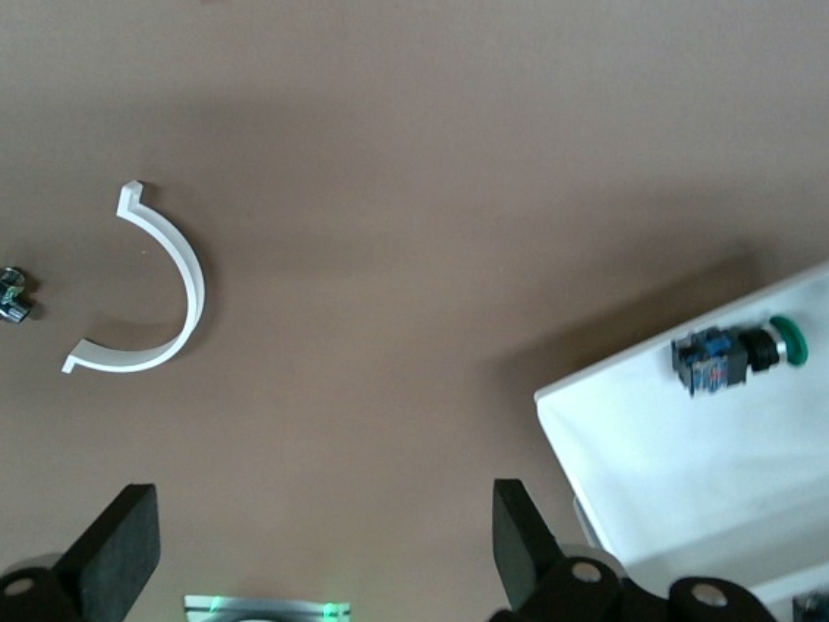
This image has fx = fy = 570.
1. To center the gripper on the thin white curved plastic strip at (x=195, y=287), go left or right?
Left for the thin white curved plastic strip at (x=195, y=287).
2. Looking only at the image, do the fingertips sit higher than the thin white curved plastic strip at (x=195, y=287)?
No.
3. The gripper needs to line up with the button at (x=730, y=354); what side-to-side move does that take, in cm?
It's 28 cm right.
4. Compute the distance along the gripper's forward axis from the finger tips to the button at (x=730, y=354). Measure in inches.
Looks like 10 in.
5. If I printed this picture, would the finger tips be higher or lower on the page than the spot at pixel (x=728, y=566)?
In the picture, the finger tips appear higher than the spot at pixel (x=728, y=566).
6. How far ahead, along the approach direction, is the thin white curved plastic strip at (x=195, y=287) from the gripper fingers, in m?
0.32 m forward.
